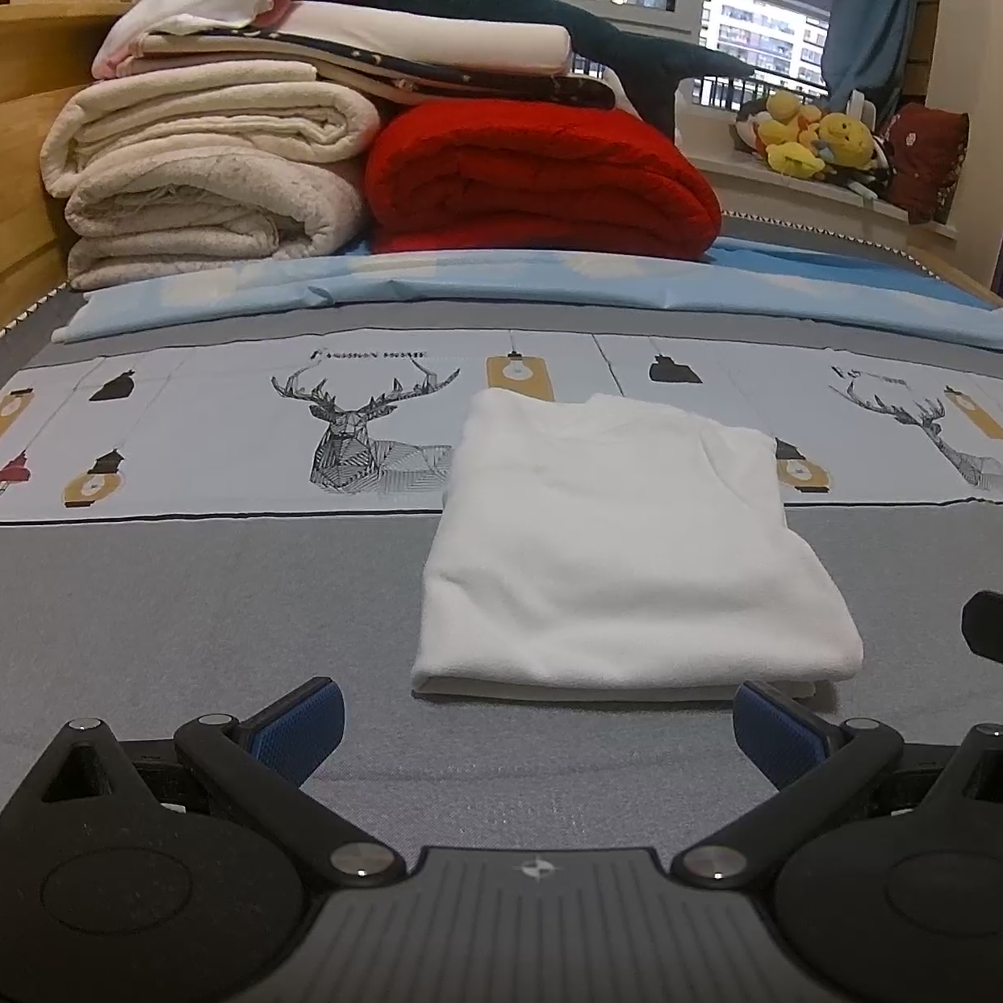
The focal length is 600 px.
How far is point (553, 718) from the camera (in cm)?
30.9
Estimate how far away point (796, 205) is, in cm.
130.9
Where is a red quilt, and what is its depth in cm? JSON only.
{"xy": [542, 177], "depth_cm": 79.1}
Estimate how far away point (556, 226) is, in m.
0.863
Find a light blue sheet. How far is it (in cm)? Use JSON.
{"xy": [557, 286], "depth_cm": 75.4}
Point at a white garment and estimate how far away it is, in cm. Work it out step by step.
Position in the image: (623, 548)
Edges: (433, 542), (815, 554)
Size in pixels = sqrt((815 - 433)^2 + (554 - 542)^2) = 382 px
Real size ≈ 22.6 cm
Distance = focal length * real size / size in pixels = 600 * 22.6 / 382 = 35.5 cm
